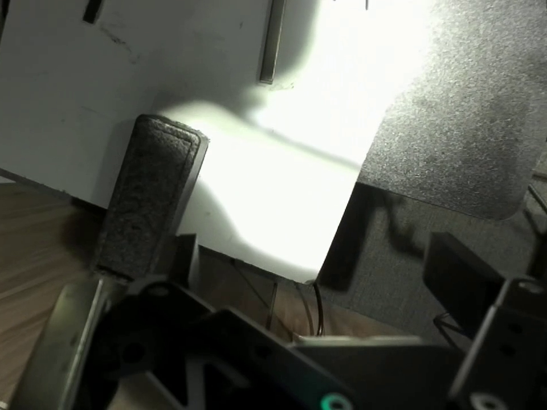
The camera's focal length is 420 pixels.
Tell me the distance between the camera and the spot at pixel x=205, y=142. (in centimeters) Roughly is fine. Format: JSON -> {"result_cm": 30}
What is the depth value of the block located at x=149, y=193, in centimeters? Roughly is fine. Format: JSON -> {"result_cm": 30}
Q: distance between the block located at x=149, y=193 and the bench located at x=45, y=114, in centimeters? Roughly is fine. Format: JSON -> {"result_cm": 12}
